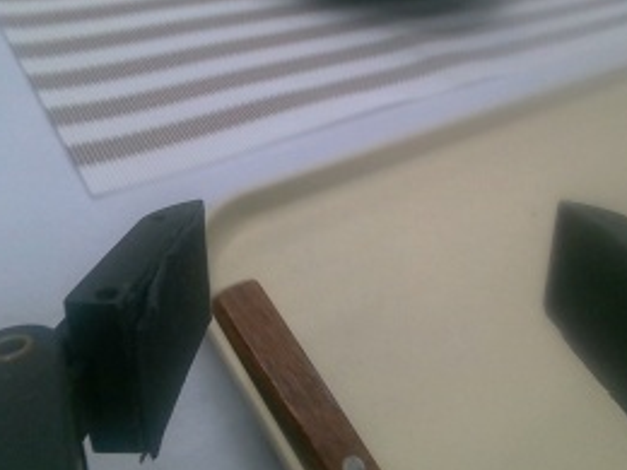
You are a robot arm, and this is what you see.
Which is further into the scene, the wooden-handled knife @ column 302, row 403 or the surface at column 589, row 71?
the surface at column 589, row 71
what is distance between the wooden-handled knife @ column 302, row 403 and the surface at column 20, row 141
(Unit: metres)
0.142 metres
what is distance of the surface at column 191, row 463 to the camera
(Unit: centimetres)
13.8 centimetres
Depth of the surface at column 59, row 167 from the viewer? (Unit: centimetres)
18.9 centimetres
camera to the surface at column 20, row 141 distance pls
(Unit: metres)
0.194 metres
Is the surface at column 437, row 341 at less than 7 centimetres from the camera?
no
